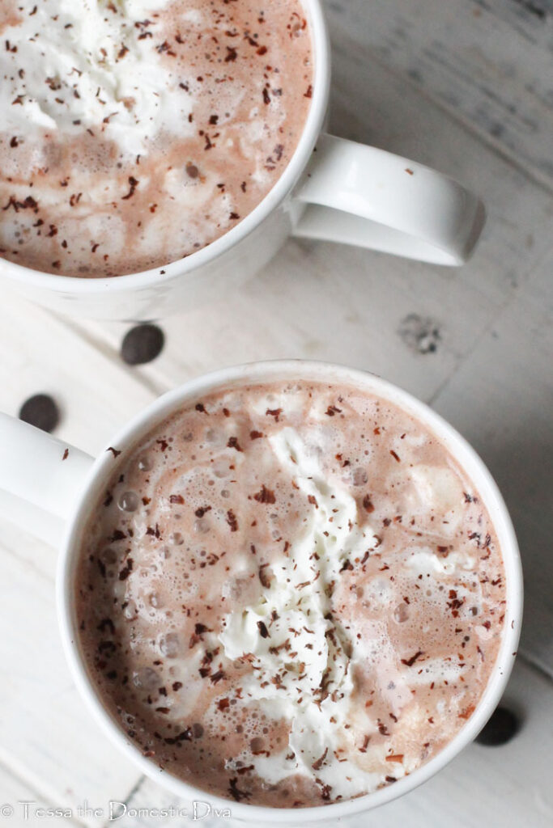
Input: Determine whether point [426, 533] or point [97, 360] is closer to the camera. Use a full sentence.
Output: Between point [426, 533] and point [97, 360], the one that comes first in depth is point [426, 533].
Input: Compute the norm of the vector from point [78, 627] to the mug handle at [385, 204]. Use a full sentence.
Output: The segment joining point [78, 627] and the mug handle at [385, 204] has a length of 101mm.
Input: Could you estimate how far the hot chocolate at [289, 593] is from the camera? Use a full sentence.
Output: The range from the camera to the hot chocolate at [289, 593] is 276mm.
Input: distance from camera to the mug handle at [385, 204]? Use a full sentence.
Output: Judging by eye, the mug handle at [385, 204] is 273mm from the camera.
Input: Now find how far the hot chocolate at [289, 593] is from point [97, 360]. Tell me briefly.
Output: Straight-line distance, point [97, 360] to the hot chocolate at [289, 593]: 92mm.
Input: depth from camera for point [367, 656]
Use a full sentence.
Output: The depth at point [367, 656] is 278mm.
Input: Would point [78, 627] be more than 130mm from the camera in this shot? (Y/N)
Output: Y
